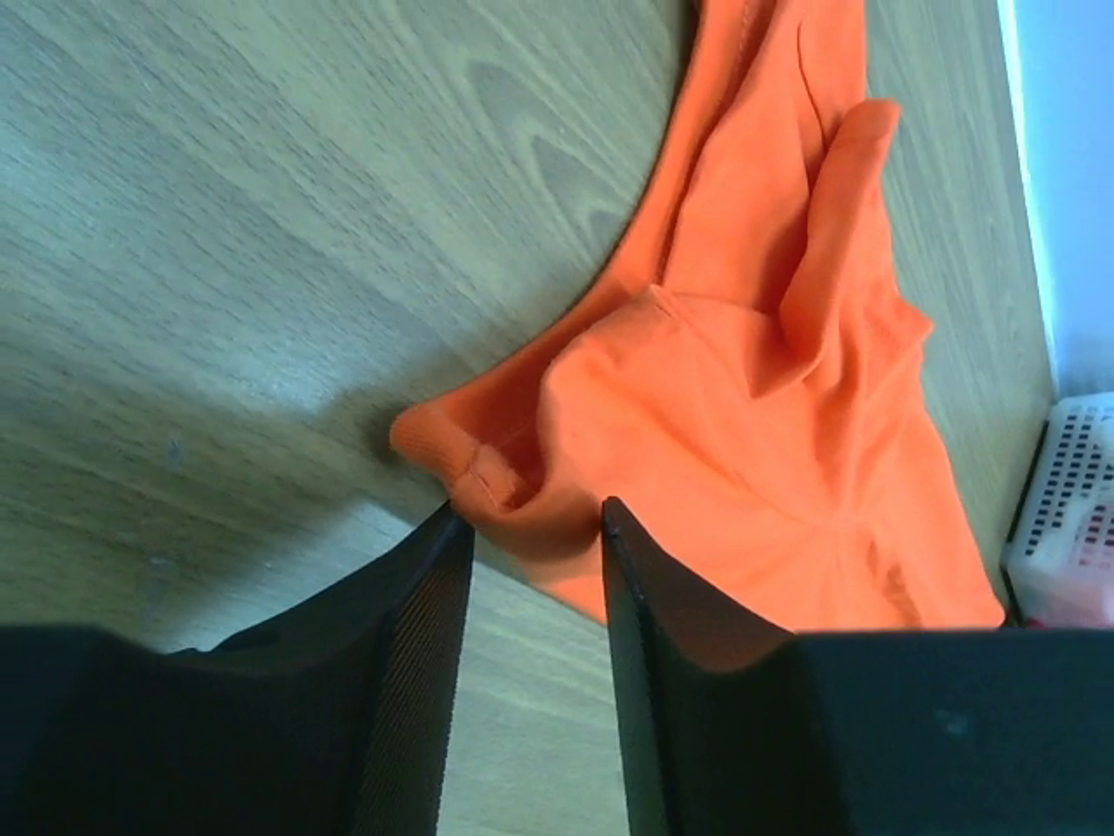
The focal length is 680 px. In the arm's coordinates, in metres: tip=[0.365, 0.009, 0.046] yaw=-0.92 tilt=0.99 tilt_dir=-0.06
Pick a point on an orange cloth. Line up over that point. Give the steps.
Orange cloth: pixel (728, 387)
Spot straight below the gripper: (532, 512)
Error right in the picture ≈ 0.082 m
Error up in the picture ≈ 0.019 m
Picture right, in the arm's axes = (cos(yaw), sin(yaw)) = (cos(-0.92), sin(-0.92)) = (0.606, -0.796)
Picture up, in the arm's axes = (-sin(yaw), cos(yaw)) = (0.796, 0.606)
Move = error right × picture right + error up × picture up = 0.082 × (0.606, -0.796) + 0.019 × (0.796, 0.606) = (0.065, -0.054) m
New position = tip + move = (0.365, 0.009) + (0.065, -0.054) = (0.430, -0.045) m
Distance to move = √(0.065² + (-0.054)²) = 0.085 m
Lined up to begin with (within 0.02 m)? 0.085 ≥ 0.02, so no
